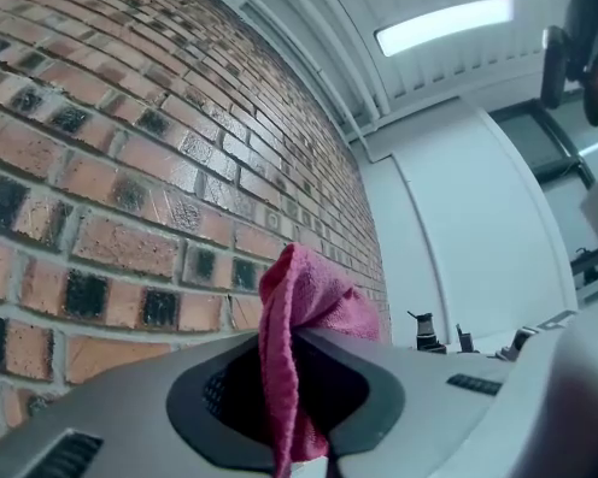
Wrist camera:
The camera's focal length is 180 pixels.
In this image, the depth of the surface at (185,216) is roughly 8.4 in.
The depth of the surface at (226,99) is 13.3 in.
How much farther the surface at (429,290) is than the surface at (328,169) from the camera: 13.8 in.
